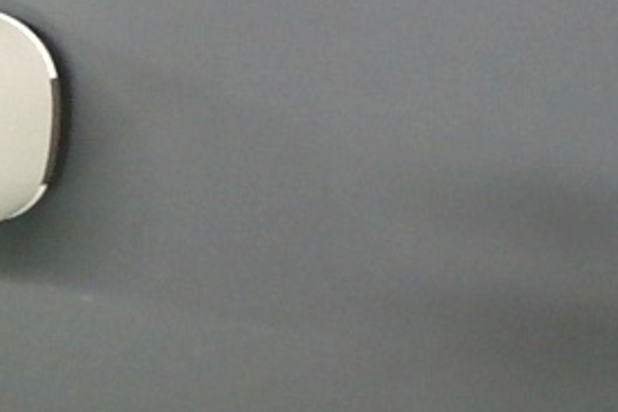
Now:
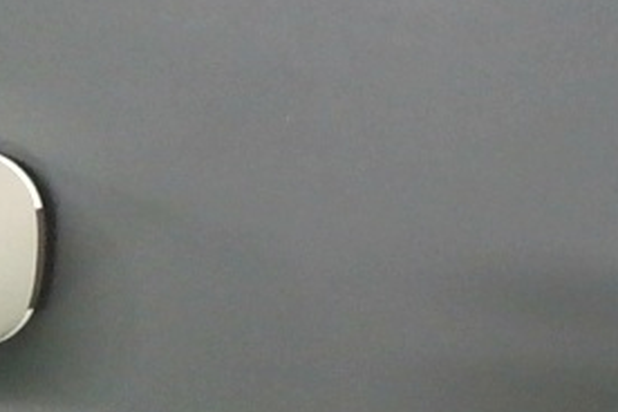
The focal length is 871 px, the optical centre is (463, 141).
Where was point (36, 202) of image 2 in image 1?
[51, 72]
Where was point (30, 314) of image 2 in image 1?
[43, 190]
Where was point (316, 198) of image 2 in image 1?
[353, 84]
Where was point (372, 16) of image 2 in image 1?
out of view
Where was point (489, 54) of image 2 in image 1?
out of view
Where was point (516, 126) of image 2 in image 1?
[575, 18]
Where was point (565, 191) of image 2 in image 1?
out of view
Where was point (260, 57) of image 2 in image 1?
out of view
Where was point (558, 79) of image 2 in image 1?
out of view
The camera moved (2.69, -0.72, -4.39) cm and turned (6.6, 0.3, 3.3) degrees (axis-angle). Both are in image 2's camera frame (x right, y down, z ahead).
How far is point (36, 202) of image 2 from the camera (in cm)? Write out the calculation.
Same point in image 1: (51, 72)
Lens distortion: small
Without the rotation = (51, 72) rotated by (-6.6, -0.3, -3.3) degrees = (45, 196)
Parallax in x = 45 − 36 = 9 px, too small to triangulate
Depth ≈ 58.4 cm
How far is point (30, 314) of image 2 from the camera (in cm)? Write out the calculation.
Same point in image 1: (43, 190)
Lens distortion: small
Without the rotation = (43, 190) rotated by (-6.6, -0.3, -3.3) degrees = (38, 317)
Parallax in x = 38 − 30 = 8 px, too small to triangulate
Depth ≈ 59.8 cm
